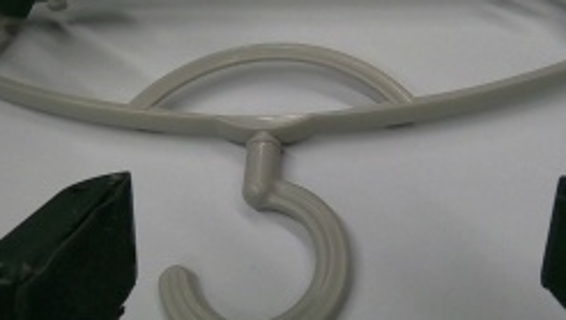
Next: the spot at column 493, row 270 or the spot at column 412, row 116, which is closer to the camera? Use a full sentence. Comparing the spot at column 493, row 270 and the spot at column 412, row 116, the smaller distance from the camera belongs to the spot at column 493, row 270.
camera to the spot at column 51, row 136 distance pls
Report lengths in cm. Use a full sentence. The estimated depth of the spot at column 51, row 136 from the camera is 22.5 centimetres.
Hey, which is nearer the camera, the spot at column 65, row 120 or the spot at column 210, row 286? Use a full sentence. Of the spot at column 210, row 286 and the spot at column 65, row 120, the one nearer the lens is the spot at column 210, row 286.
Is the spot at column 373, row 136 at less than 10 centimetres from the camera? Answer yes or no. No.
